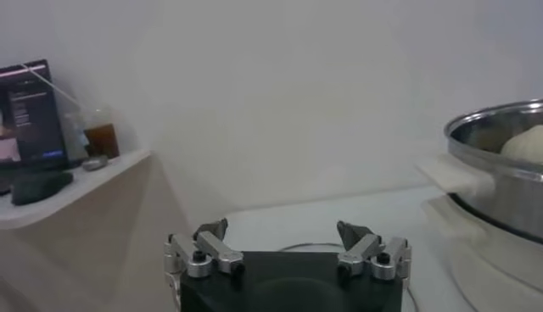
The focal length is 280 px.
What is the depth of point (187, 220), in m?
0.767
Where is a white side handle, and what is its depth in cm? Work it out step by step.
Position in the image: (456, 178)
Edges: (421, 160), (490, 194)
Size in pixels = √((490 − 421)² + (194 − 160)²) = 77 px
Physical size ≈ 8.2 cm
Depth = focal length × physical size ÷ size in pixels = 280 × 8.2 ÷ 77 = 29.8 cm
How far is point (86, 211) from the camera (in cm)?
79.1
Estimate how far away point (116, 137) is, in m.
0.719
